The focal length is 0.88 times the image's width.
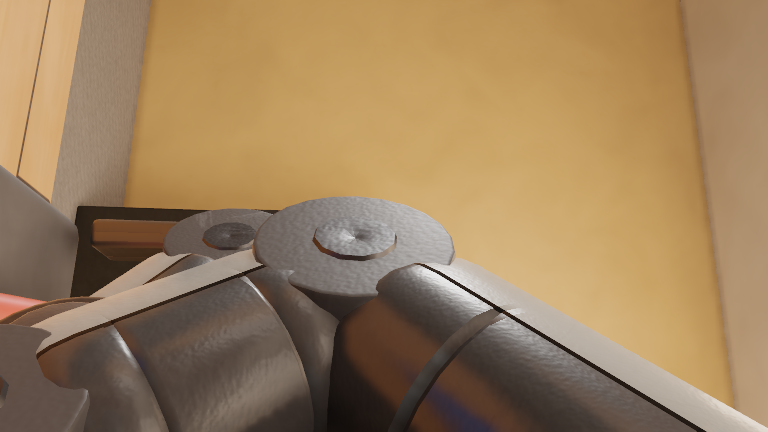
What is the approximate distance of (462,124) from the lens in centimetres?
324.9

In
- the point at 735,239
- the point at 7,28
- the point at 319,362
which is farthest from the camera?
the point at 735,239

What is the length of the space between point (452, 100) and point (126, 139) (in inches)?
59.87

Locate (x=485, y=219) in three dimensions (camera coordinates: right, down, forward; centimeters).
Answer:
(46.7, 1.6, 311.4)

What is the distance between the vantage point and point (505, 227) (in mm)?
3109

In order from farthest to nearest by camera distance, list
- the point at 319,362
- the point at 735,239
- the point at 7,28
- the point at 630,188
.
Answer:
the point at 630,188
the point at 735,239
the point at 7,28
the point at 319,362

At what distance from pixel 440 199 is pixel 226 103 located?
1104mm

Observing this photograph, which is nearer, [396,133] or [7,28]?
[7,28]

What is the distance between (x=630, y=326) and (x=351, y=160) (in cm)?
146.4

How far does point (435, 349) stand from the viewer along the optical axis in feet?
0.20

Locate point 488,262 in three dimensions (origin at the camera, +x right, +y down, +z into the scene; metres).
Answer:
(0.472, 0.210, 3.054)

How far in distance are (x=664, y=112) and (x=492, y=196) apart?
1.00m

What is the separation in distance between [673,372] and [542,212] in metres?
0.90

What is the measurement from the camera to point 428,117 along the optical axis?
3247mm

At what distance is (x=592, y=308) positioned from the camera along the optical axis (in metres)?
3.02

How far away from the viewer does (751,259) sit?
2.85 metres

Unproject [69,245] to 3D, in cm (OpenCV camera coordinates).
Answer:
(-12.9, 1.2, 27.7)

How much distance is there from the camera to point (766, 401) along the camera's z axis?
2.72 metres

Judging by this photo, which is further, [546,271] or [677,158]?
[677,158]

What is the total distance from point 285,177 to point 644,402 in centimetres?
309.3

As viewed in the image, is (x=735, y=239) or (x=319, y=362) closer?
(x=319, y=362)

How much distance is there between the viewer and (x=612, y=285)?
3063 mm

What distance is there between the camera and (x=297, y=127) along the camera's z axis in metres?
3.18
